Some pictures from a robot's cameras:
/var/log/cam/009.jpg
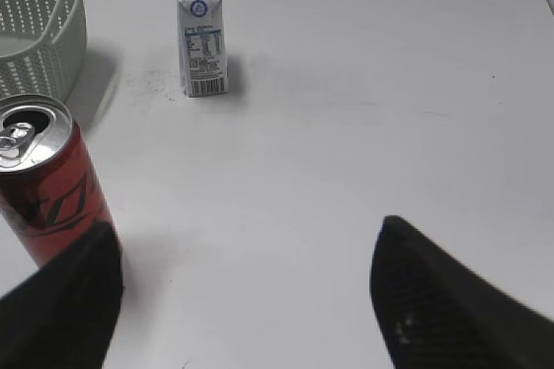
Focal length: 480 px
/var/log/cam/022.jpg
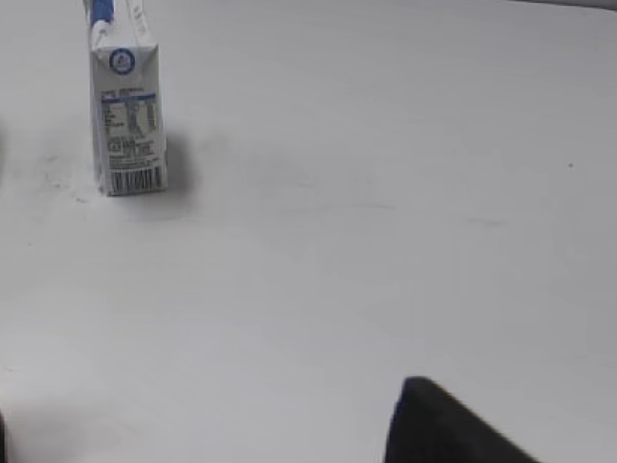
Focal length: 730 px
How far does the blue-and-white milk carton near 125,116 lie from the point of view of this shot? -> It's roughly 44cm from the lens.
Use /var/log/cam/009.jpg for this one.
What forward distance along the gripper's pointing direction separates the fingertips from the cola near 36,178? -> That'd be 14cm.
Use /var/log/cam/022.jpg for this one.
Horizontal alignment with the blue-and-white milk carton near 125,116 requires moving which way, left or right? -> From what I can see, left.
